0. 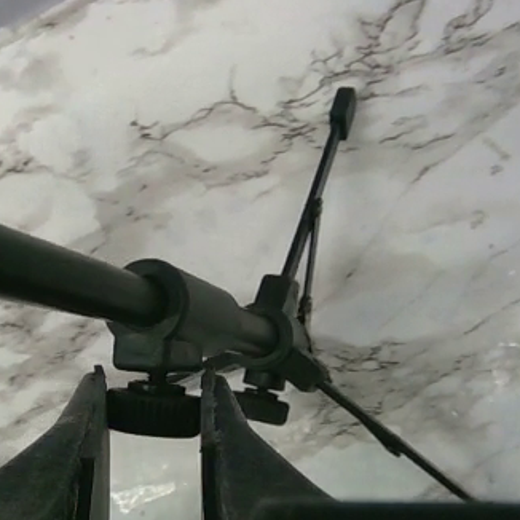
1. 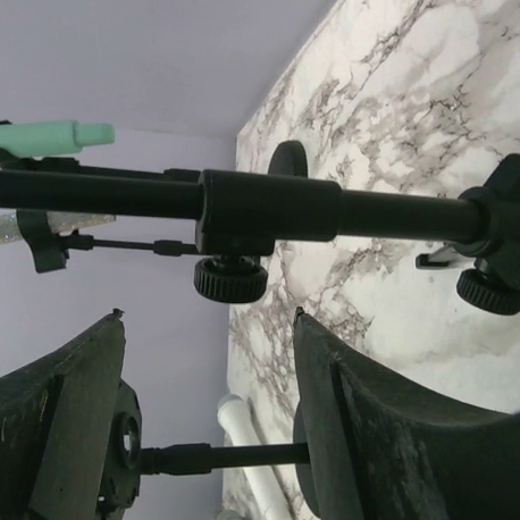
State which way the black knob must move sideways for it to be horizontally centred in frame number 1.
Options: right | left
left
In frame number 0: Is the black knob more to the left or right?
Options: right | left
left
